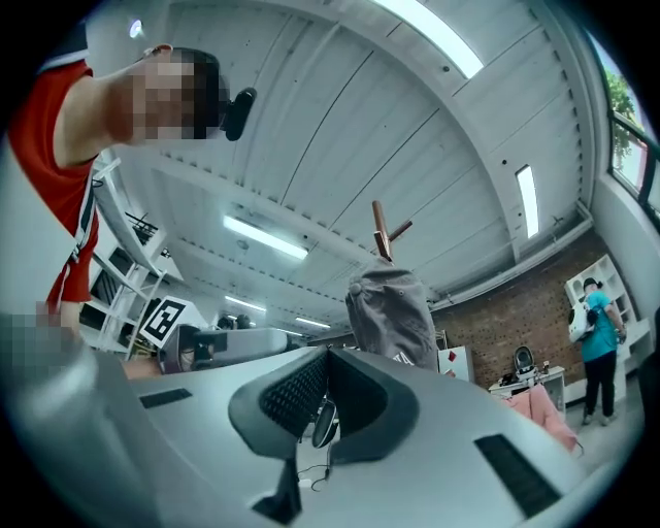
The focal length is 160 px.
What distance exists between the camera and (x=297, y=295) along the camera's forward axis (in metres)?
3.94

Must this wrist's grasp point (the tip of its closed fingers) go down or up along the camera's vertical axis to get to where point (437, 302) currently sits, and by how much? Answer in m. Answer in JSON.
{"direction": "down", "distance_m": 0.828}

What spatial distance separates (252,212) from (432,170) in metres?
2.23

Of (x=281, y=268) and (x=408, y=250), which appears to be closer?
(x=408, y=250)

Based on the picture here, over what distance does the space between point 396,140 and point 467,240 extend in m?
1.90

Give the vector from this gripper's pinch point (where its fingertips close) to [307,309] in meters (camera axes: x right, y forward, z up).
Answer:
(-0.685, 4.569, -1.366)

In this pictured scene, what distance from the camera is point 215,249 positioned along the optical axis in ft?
9.34

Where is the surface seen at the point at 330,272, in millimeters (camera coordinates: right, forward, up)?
(5, 3070, -174)

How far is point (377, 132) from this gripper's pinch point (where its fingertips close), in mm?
1714

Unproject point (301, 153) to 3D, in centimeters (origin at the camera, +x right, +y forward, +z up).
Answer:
(-29.4, 139.2, 114.1)

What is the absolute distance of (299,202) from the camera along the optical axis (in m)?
1.89

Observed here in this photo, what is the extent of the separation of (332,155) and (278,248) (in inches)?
52.15

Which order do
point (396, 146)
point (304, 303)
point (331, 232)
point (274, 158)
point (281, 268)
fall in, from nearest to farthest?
point (396, 146)
point (274, 158)
point (331, 232)
point (281, 268)
point (304, 303)

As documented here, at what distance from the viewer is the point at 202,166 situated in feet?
4.85

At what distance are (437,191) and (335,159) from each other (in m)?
1.22

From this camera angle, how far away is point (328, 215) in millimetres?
2005

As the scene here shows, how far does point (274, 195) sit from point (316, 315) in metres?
4.02

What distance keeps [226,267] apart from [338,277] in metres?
2.63

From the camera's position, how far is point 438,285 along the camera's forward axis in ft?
10.00

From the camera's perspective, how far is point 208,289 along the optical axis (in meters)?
4.28

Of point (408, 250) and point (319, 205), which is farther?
point (408, 250)

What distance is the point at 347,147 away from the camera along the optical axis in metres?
1.32

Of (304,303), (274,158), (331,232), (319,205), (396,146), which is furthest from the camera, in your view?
(304,303)

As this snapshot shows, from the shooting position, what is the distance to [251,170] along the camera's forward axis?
5.128 feet

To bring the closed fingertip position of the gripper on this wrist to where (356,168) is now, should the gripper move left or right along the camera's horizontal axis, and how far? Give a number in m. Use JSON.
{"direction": "right", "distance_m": 0.281}

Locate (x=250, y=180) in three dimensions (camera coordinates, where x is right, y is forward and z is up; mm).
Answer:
(-992, 1673, 1029)

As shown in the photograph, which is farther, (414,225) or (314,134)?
(414,225)
